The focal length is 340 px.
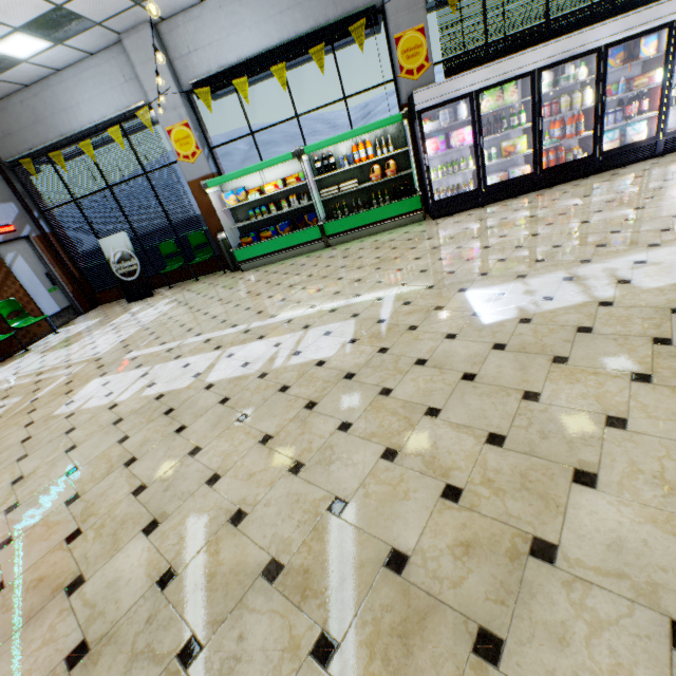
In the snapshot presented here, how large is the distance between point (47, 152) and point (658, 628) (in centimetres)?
1213

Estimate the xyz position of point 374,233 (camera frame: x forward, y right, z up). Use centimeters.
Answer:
(751, 81, 231)

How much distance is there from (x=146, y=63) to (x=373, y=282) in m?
6.86

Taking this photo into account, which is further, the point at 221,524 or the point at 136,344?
the point at 136,344

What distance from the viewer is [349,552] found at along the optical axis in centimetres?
166

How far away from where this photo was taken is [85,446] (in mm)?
3275

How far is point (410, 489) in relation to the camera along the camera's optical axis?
1.86m

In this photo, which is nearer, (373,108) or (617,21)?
(617,21)

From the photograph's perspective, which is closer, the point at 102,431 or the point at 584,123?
the point at 102,431

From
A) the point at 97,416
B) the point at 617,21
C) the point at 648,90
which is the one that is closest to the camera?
the point at 97,416

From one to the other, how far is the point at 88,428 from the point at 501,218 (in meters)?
6.60

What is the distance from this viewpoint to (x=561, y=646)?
117cm

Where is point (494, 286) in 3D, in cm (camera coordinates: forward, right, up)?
(365, 170, 55)

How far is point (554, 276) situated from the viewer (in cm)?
347

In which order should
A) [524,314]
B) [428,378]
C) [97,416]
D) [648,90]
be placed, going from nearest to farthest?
1. [428,378]
2. [524,314]
3. [97,416]
4. [648,90]

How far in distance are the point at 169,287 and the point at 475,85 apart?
27.0ft

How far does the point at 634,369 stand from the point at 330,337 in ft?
8.38

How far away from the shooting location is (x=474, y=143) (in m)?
6.35

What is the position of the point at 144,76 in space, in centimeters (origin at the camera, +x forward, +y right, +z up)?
(703, -403, 544)

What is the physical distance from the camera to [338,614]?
1.45 meters

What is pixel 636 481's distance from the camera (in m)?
1.56

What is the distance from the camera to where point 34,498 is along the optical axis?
279 centimetres

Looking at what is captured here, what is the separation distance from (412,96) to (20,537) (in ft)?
25.8
